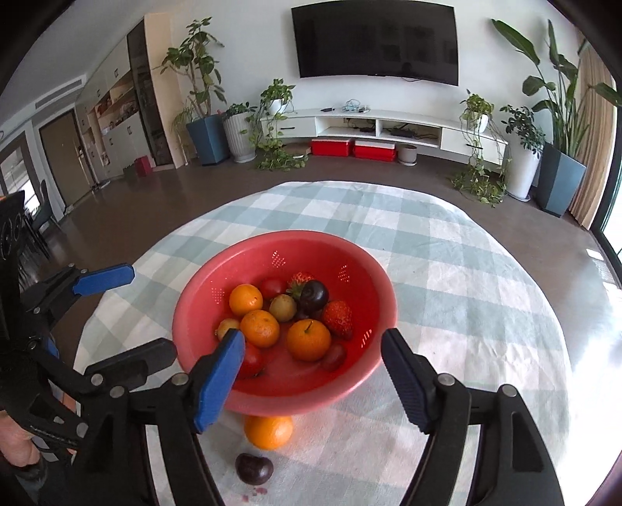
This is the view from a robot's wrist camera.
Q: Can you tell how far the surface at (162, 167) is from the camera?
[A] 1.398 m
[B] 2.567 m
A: [B] 2.567 m
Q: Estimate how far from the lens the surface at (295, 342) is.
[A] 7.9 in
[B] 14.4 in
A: [A] 7.9 in
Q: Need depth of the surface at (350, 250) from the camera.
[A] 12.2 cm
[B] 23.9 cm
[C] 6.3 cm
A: [B] 23.9 cm
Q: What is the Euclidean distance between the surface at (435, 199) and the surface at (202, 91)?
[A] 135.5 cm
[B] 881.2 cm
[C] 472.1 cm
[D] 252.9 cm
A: [D] 252.9 cm
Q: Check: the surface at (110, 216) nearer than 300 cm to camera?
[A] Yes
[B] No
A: [A] Yes
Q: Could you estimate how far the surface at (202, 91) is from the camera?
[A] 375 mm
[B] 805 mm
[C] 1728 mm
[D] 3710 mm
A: [C] 1728 mm
